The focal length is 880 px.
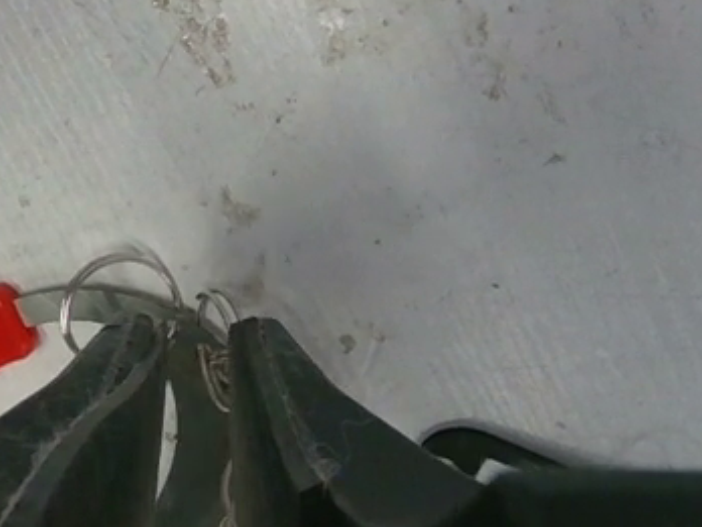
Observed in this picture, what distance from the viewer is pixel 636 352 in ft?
0.51

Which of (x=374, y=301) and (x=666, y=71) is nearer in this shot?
(x=666, y=71)

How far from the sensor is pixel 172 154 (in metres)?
0.15

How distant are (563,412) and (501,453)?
1.5 cm

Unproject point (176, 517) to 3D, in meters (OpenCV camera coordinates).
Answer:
(-0.041, 0.060, 0.205)

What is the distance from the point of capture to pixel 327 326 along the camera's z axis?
0.17 m

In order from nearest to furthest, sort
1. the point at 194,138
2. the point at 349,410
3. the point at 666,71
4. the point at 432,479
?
1. the point at 432,479
2. the point at 349,410
3. the point at 666,71
4. the point at 194,138

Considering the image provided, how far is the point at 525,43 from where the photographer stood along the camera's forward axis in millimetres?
134

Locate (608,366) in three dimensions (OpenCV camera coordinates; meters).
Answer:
(0.043, 0.017, 0.159)

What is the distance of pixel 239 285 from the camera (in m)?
0.17

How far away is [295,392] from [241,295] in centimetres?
6.9

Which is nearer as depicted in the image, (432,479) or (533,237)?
(432,479)

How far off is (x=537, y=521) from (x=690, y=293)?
12.3 cm

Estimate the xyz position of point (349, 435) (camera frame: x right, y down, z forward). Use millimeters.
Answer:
(0, 17, 90)

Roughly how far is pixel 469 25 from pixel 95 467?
84 mm

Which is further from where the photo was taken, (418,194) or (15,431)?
(418,194)

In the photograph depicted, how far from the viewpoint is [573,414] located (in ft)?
0.54

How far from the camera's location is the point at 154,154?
0.16 metres

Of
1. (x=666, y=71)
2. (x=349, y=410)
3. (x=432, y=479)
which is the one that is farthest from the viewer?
(x=666, y=71)

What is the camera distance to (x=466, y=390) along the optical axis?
0.550 feet

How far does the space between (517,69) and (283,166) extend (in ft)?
0.14

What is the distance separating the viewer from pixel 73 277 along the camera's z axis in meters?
0.17

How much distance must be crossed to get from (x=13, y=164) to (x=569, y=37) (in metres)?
0.10
